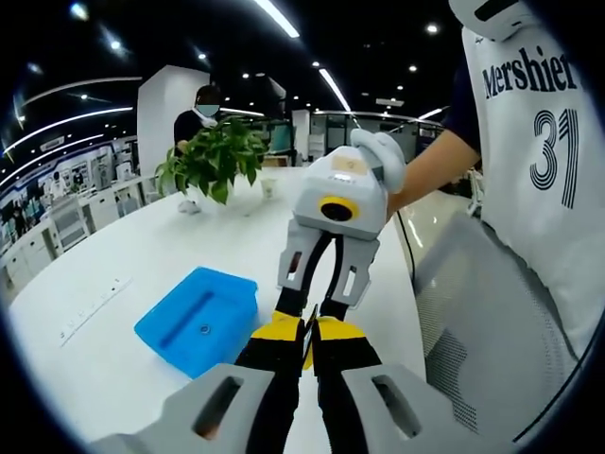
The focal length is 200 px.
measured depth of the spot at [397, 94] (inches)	154.9
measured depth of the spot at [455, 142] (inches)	8.4
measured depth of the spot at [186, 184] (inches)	23.8
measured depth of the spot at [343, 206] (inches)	5.1
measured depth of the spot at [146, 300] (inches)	10.7
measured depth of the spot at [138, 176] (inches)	91.8
